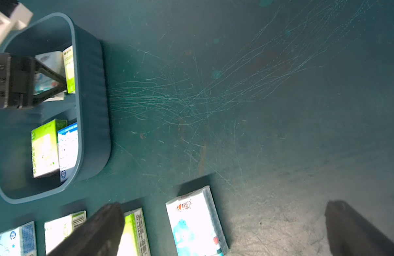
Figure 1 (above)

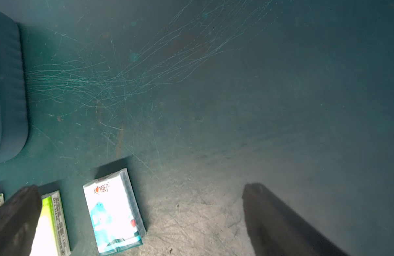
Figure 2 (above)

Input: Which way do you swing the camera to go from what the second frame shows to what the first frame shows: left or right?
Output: left
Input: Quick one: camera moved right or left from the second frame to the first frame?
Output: left
